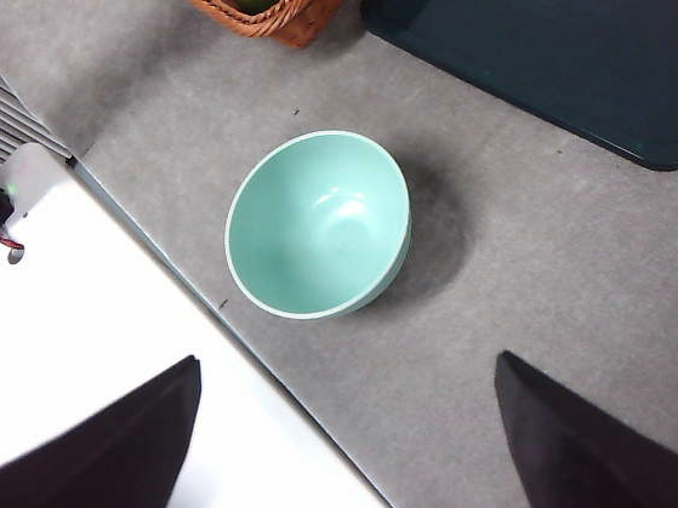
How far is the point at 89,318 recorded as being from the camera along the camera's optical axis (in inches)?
17.32

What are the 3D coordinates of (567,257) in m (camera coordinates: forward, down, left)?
(0.318, 0.002, -0.133)

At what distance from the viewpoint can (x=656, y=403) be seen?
0.921ft

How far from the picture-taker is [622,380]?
0.290 m

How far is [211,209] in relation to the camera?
430 mm

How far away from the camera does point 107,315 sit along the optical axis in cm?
43.4

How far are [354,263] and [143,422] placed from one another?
0.274m

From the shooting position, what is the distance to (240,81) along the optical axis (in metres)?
0.459

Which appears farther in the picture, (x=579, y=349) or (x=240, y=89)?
(x=240, y=89)

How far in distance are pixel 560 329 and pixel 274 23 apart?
10.77 inches

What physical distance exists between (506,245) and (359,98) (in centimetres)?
16.0

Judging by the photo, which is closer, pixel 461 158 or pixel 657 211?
pixel 657 211

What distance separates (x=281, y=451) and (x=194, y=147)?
0.254 metres

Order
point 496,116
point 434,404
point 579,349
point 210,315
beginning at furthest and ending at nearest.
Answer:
point 210,315 → point 496,116 → point 434,404 → point 579,349

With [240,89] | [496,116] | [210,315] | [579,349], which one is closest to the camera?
[579,349]

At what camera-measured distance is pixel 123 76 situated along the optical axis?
0.517 metres

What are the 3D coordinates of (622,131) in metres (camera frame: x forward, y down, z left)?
(0.324, -0.073, -0.169)

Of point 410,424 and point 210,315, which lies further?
point 210,315

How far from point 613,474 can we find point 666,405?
0.800 feet

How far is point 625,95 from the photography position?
330mm

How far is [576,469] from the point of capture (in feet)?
0.287

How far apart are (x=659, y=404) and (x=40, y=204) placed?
0.502m

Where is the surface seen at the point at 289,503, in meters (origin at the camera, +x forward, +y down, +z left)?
(0.336, 0.151, 0.030)
